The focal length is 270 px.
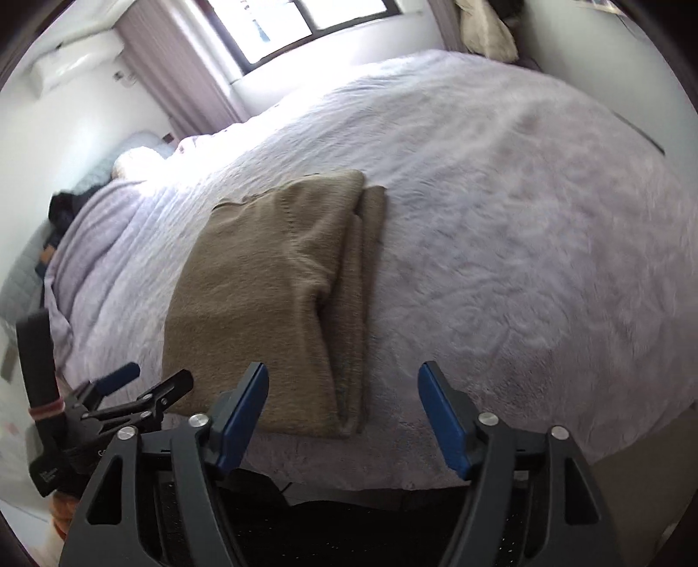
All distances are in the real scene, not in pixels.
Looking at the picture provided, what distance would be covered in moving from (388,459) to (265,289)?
139 millimetres

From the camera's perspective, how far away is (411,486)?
126 mm

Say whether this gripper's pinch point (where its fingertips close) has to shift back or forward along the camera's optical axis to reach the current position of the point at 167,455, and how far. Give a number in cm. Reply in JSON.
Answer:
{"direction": "back", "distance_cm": 6.8}

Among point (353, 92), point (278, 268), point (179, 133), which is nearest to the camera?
point (278, 268)

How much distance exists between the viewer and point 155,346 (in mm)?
310

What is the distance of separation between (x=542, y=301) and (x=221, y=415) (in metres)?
0.180

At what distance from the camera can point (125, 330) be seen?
0.398 meters

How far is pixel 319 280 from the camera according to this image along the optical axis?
0.174 metres

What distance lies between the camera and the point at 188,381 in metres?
0.176

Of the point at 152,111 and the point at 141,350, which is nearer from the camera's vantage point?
the point at 141,350

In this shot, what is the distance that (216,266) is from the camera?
0.229 metres

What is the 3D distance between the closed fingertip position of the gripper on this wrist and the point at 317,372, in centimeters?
2.6

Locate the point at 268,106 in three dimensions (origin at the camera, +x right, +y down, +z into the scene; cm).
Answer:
(-55.4, -144.8, 157.9)

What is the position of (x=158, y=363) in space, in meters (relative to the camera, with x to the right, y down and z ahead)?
(-0.239, 0.082, 0.285)

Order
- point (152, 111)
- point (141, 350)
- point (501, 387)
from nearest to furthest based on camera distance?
1. point (501, 387)
2. point (141, 350)
3. point (152, 111)

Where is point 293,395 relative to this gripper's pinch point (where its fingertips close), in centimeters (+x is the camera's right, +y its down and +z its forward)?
(-2.9, 1.8, 1.8)

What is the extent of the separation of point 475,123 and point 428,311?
0.309 meters

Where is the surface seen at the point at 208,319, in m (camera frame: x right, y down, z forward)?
(-0.107, 0.015, 0.198)

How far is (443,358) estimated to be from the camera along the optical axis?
0.490ft

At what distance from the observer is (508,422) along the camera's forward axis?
0.116 metres

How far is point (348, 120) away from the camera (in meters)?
0.484

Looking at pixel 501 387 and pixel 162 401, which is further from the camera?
pixel 162 401

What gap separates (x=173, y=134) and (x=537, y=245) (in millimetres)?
2544

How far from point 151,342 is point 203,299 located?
0.204m

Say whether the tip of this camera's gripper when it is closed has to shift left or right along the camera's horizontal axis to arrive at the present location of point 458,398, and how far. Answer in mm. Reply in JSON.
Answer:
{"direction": "right", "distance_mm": 40}

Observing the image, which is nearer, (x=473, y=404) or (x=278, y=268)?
(x=473, y=404)

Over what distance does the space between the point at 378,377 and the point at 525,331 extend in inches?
3.78
